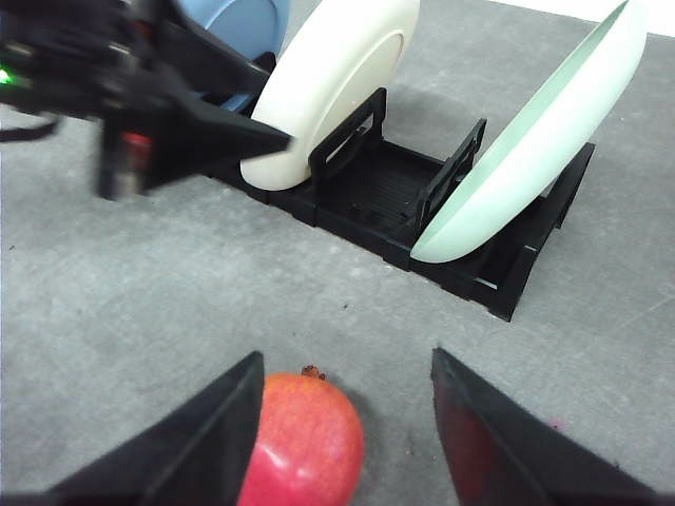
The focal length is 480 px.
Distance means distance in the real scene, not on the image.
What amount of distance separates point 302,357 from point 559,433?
0.857ft

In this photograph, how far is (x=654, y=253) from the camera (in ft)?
1.225

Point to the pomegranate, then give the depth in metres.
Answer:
(307,444), 0.229 metres

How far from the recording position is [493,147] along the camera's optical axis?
0.395 m

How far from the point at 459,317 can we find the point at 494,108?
0.267 metres

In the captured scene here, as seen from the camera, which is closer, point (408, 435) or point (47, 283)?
point (408, 435)

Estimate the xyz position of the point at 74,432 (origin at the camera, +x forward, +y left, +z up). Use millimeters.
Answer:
(306, 174, -116)

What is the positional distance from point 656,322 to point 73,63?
1.266ft

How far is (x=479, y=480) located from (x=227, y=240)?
1.121ft

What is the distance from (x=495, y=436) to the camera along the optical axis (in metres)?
0.083

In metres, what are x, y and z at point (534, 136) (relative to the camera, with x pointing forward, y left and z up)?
(0.221, -0.087, 0.053)

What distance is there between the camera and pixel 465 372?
110 millimetres

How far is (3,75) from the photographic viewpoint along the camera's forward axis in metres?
0.214

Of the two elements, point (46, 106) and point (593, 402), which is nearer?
point (46, 106)

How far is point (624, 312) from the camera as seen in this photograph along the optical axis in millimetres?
342

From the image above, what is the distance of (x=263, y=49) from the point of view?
447 mm

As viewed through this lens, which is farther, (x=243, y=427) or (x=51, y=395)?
(x=51, y=395)

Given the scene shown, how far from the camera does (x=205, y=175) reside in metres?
0.456
